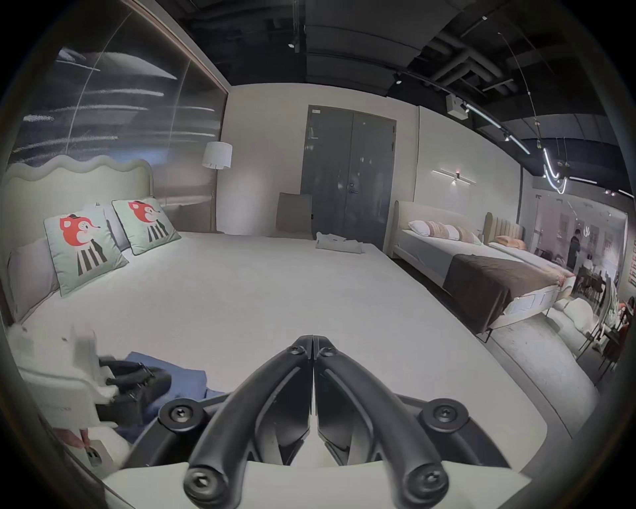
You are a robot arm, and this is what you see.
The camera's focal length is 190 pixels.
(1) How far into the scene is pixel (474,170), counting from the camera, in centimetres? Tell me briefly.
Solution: In this image, the depth of pixel (474,170) is roughly 268.5 centimetres.
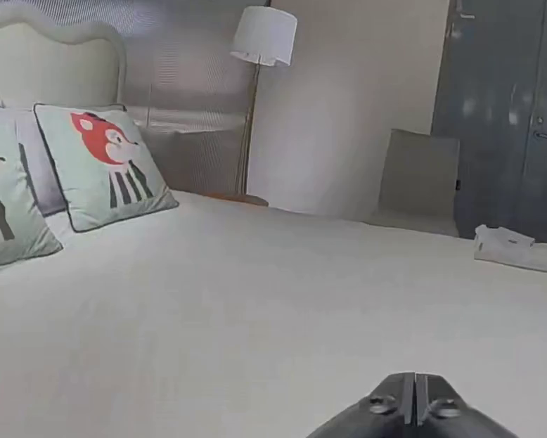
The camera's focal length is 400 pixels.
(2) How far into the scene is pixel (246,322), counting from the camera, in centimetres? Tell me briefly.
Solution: In this image, the depth of pixel (246,322) is roughly 66.3 centimetres.
